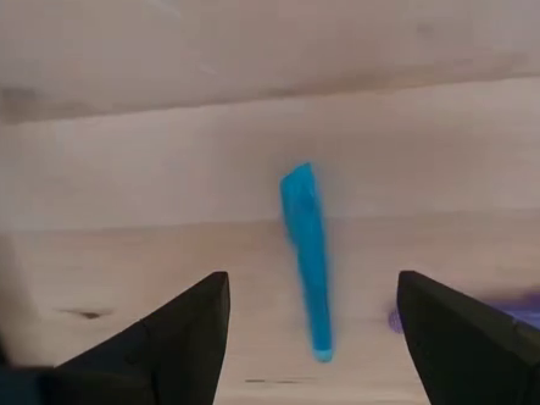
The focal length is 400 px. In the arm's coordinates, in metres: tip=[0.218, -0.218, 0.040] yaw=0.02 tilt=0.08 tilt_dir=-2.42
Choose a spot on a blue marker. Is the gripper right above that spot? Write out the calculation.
Blue marker: at (300, 199)
Spot straight below the gripper: (315, 223)
Offset right in the image ≈ -0.006 m
Offset up in the image ≈ 0.009 m
Image right, in the arm's axes = (cos(yaw), sin(yaw)) = (cos(0.02), sin(0.02)) = (1.000, 0.020)
Image up, in the arm's axes = (-sin(yaw), cos(yaw)) = (-0.020, 1.000)
Move = offset right * image right + offset up * image up = -0.006 * (1.000, 0.020) + 0.009 * (-0.020, 1.000) = (-0.006, 0.009) m
Target = tip + move = (0.218, -0.218) + (-0.006, 0.009) = (0.212, -0.209) m
Distance to move = sqrt((-0.006)^2 + 0.009^2) = 0.011 m
Lined up (within 0.02 m)? 0.011 < 0.02, so yes
